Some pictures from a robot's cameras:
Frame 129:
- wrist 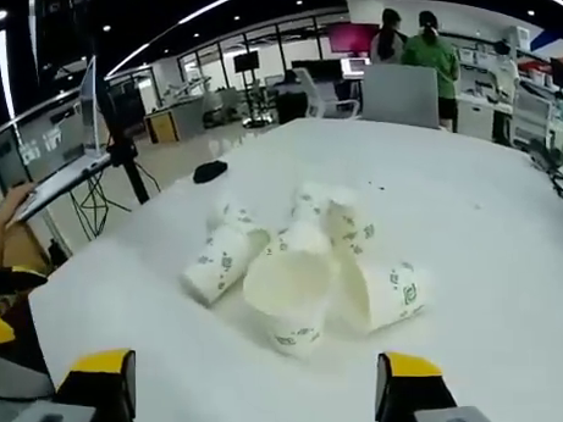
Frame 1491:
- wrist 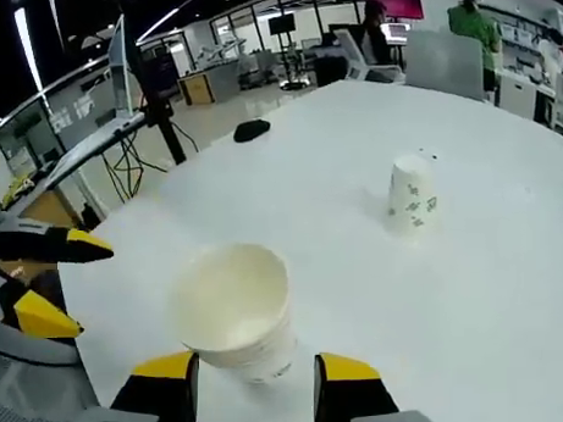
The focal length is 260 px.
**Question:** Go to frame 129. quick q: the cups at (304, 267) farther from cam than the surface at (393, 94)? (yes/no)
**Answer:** no

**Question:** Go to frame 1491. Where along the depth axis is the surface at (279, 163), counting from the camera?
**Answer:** 472 mm

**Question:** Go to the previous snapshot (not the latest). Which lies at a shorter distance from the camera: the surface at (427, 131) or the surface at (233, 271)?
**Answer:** the surface at (233, 271)

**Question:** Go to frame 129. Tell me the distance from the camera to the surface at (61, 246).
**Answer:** 1336 mm

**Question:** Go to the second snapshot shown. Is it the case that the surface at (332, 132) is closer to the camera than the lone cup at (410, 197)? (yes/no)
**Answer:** no

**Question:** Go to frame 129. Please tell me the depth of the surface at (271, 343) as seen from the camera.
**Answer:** 235 mm

